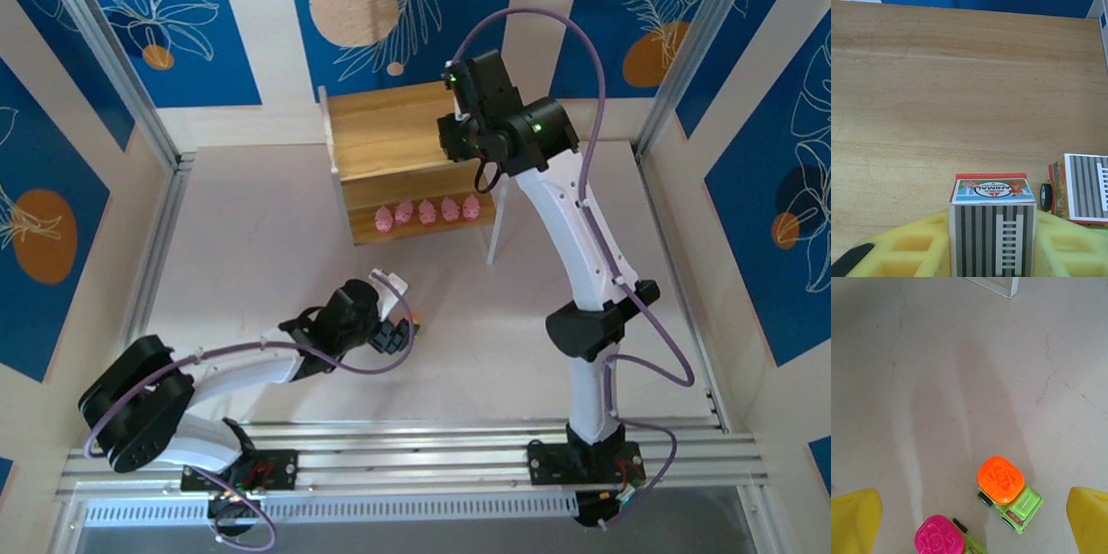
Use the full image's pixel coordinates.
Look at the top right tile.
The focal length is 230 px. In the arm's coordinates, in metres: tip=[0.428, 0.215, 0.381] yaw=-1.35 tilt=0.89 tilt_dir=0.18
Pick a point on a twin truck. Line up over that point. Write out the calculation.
Twin truck: pixel (1094, 187)
Where the gripper would land: (992, 219)
Gap right in the image ≈ 0.043 m
Gap up in the image ≈ 0.013 m
Image right, in the arm's axes = (cos(yaw), sin(yaw)) = (cos(-1.35), sin(-1.35)) = (0.219, -0.976)
Image up, in the arm's axes = (-sin(yaw), cos(yaw)) = (0.976, 0.219)
Move = gap right × image right + gap up × image up = 0.043 × (0.219, -0.976) + 0.013 × (0.976, 0.219) = (0.022, -0.039) m
New position = tip + move = (0.428, 0.215) + (0.022, -0.039) = (0.450, 0.176) m
Length of the move = √(0.022² + (-0.039)²) = 0.045 m
Lined up before the move (within 0.02 m)? 0.045 ≥ 0.02, so no
